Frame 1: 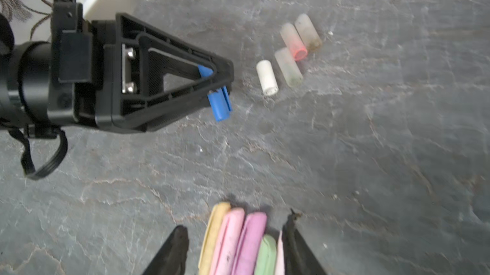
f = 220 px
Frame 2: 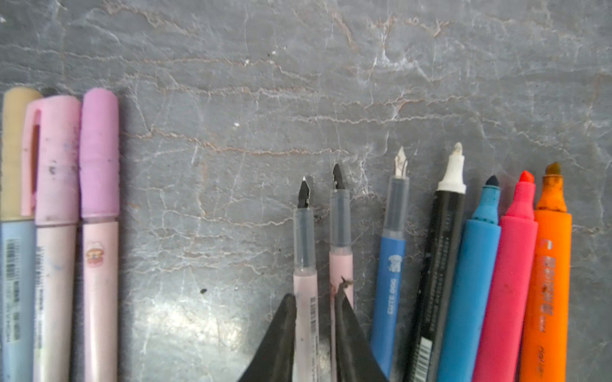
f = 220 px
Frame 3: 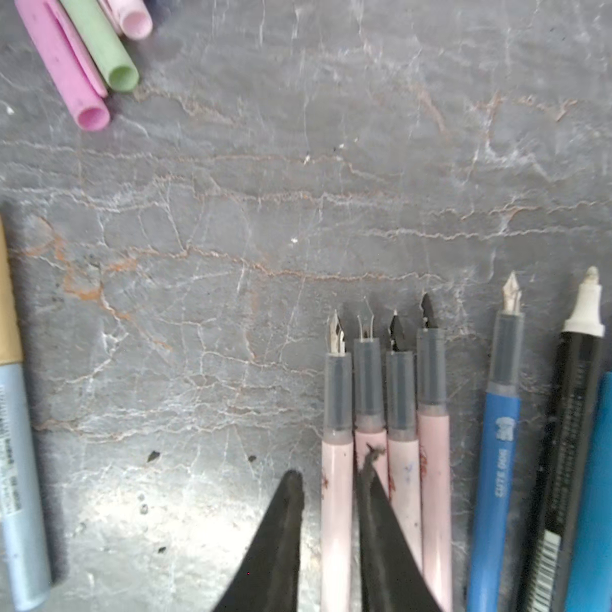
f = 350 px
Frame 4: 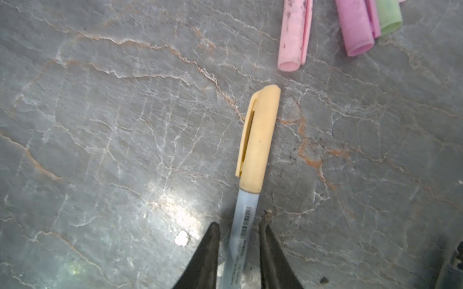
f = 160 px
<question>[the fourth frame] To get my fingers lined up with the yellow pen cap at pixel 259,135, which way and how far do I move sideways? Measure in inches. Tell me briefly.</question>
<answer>Estimate: 0.5 in right.</answer>
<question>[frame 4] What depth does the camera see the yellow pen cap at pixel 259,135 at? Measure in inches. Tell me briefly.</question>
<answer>Estimated at 3.7 in.</answer>
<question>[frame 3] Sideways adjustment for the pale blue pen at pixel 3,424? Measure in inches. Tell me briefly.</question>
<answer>4.6 in left.</answer>
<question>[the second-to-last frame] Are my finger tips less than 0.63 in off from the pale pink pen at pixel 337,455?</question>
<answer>no</answer>
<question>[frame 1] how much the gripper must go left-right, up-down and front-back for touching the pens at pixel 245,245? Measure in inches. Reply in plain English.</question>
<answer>0.5 in right, 2.9 in down and 1.9 in forward to reach the pens at pixel 245,245.</answer>
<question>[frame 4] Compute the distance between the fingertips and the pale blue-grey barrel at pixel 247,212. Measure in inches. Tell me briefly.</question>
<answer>Looks like 0.5 in.</answer>
